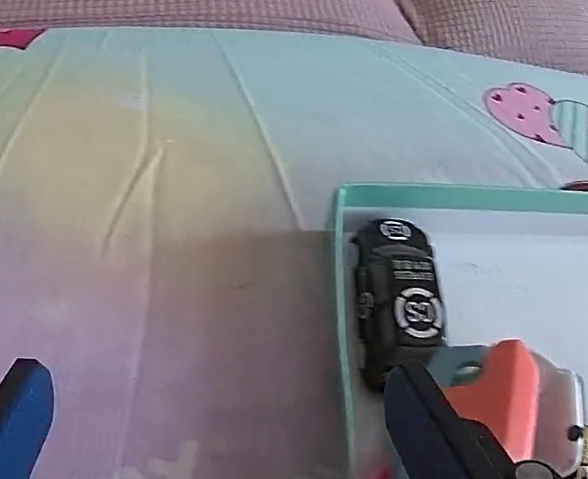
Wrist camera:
Operator: Determine whether the spot at (442, 257) is positioned at a distance of less than 15 centimetres from the camera. Reply YES or NO.
Robot: NO
Operator: At what distance from the camera does the spot at (216, 46) appear (centimetres)? Number only.
Robot: 30.4
Operator: Of the spot at (450, 139) and the spot at (159, 332), is the latter farther from the camera? Reply YES or NO.
Robot: NO
Operator: The spot at (35, 438) or the spot at (180, 261), which one's closer?
Robot: spot at (35, 438)
Operator: Say how far the spot at (216, 46) is from the spot at (351, 4). Use centimetres. Number only.
Robot: 14.7
Operator: Find the distance between the spot at (351, 4) and the camera. Use centimetres. Number only.
Robot: 39.5
